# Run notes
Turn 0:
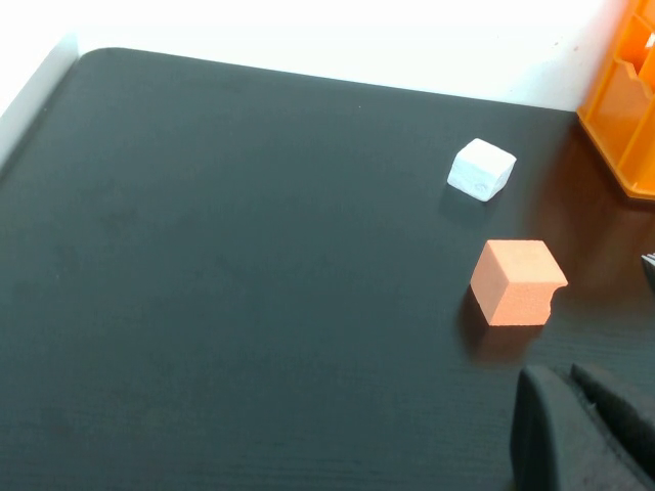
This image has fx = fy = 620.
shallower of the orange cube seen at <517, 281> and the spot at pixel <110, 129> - The orange cube seen at <517, 281>.
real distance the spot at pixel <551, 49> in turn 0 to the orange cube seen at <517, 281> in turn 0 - 33 centimetres.
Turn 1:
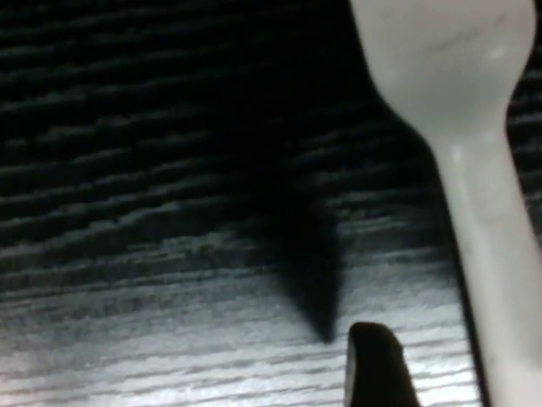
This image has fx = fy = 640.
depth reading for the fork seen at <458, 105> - 12 centimetres.
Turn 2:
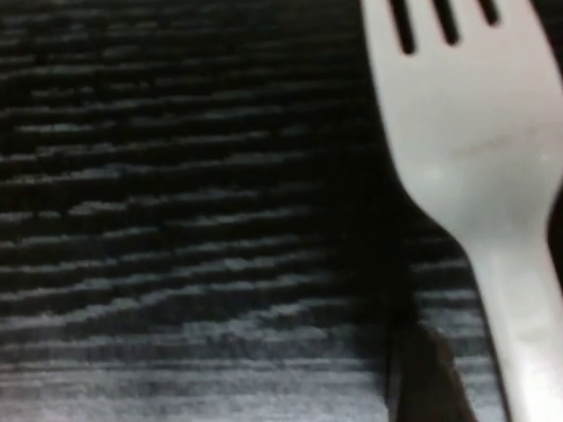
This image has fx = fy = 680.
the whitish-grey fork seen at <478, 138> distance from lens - 12 centimetres.
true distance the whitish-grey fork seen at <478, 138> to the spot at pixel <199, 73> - 5 centimetres.
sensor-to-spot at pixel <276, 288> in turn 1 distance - 14 centimetres.
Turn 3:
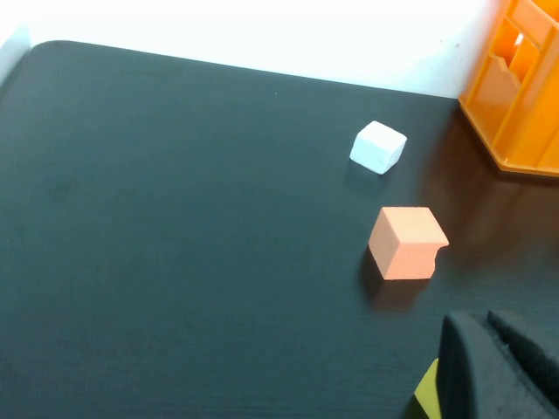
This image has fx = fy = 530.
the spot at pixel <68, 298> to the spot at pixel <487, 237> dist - 32 centimetres.
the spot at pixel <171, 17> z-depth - 57 centimetres.
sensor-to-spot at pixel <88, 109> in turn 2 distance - 13 centimetres.
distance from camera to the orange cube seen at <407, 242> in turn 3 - 36 centimetres.
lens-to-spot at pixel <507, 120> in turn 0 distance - 59 centimetres.
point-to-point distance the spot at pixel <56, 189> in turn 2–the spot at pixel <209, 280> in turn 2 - 4 centimetres.
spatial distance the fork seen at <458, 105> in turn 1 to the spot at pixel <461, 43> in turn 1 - 1 centimetre.
